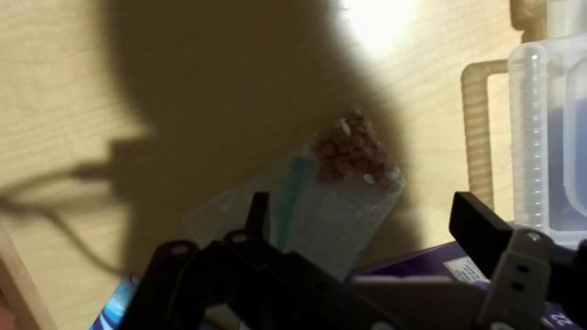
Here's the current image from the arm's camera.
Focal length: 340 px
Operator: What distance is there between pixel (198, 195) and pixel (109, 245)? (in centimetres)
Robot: 8.6 cm.
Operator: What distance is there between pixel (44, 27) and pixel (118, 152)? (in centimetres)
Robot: 9.6 cm.
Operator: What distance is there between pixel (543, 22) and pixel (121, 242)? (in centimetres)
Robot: 36.3 cm.
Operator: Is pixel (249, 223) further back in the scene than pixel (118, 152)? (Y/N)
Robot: N.
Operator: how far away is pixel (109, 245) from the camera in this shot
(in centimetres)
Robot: 27.5 cm.
